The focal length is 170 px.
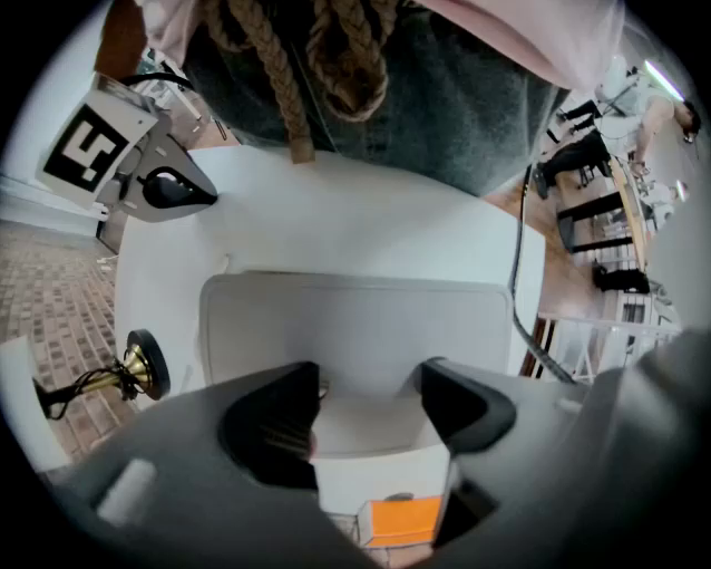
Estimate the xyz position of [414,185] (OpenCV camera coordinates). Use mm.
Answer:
(58, -98, 148)

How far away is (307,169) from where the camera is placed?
155mm

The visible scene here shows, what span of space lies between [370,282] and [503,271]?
147 millimetres

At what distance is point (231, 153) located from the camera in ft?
0.54

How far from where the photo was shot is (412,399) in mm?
91

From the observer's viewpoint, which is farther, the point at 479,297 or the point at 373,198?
the point at 373,198

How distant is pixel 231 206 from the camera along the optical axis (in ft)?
0.52

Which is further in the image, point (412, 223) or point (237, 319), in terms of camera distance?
point (412, 223)

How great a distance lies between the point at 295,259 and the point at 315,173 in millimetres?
93

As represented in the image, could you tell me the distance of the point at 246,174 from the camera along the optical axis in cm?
16.0

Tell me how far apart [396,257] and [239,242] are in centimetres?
16.0

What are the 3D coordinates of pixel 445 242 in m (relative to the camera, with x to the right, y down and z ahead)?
(0.084, -0.039, 0.144)

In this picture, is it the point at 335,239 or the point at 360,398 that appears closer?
the point at 360,398

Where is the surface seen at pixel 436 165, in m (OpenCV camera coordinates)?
(0.076, -0.113, 0.130)

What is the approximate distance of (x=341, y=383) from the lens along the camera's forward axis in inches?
3.68

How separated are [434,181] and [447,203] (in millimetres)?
28

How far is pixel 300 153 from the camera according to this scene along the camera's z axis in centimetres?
15.3

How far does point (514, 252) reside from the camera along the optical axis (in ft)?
0.46

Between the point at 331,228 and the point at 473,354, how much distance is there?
152mm

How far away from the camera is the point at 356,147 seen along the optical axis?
13.8 centimetres

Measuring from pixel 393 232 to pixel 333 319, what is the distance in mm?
97
